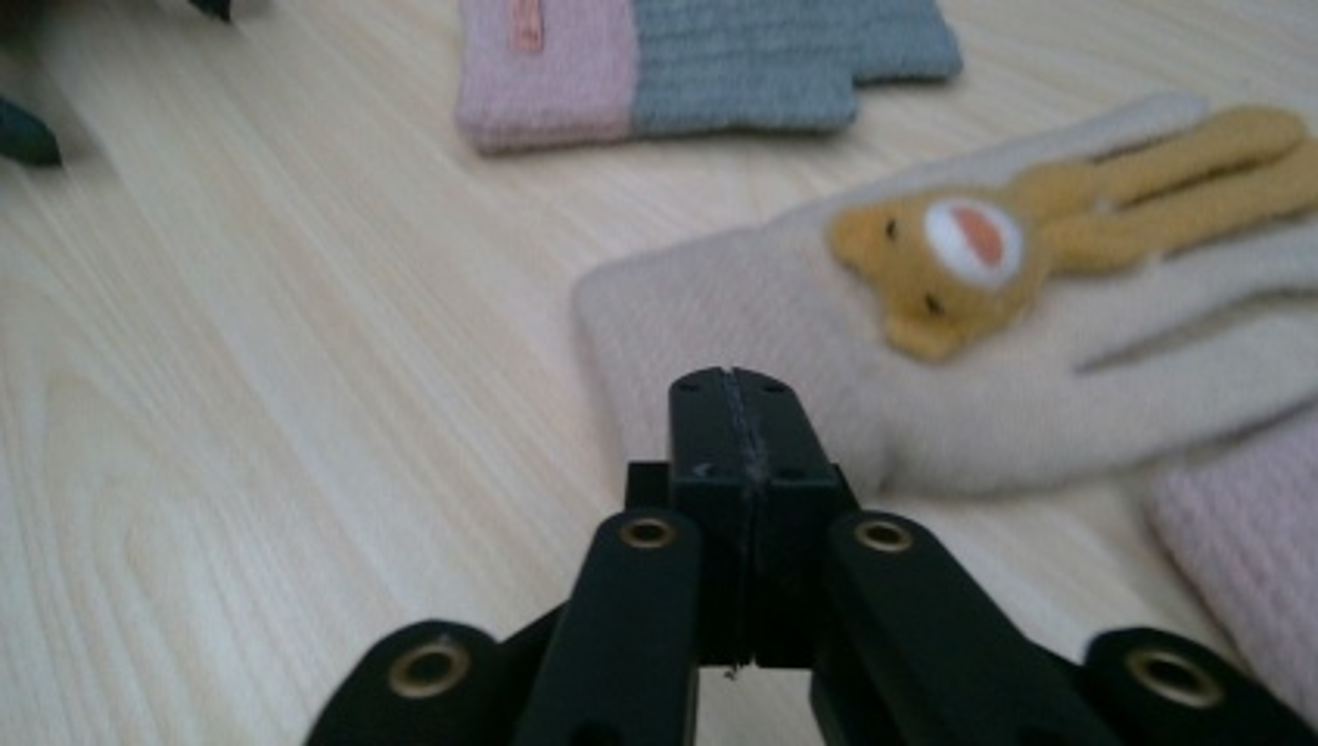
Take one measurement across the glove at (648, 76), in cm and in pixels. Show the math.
Physical span ≈ 14.7 cm
Edges: (464, 76), (946, 76)
Span in pixels = 946 - 464 = 482 px
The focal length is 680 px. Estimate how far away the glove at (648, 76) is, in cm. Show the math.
Depth = focal length · physical span / span in pixels = 680 · 14.7 / 482 = 20.7 cm
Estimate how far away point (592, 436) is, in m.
0.158
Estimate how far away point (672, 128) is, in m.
0.198
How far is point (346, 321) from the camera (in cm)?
17.7
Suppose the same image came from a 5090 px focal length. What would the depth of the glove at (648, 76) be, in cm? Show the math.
Depth = focal length · physical span / span in pixels = 5090 · 14.7 / 482 = 155.2 cm
